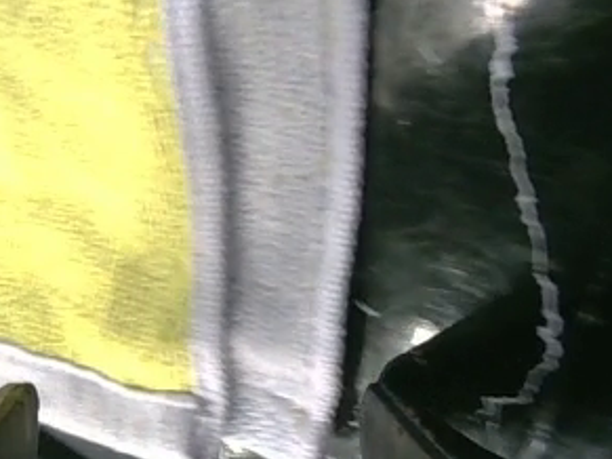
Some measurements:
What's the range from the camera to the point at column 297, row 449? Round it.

That's 0.16 m.

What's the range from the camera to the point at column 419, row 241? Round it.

That's 0.13 m.

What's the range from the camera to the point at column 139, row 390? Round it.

That's 0.17 m.

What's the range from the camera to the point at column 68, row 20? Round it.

That's 0.14 m.

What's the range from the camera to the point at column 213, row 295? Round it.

That's 0.15 m.

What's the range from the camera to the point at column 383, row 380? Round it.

That's 0.15 m.

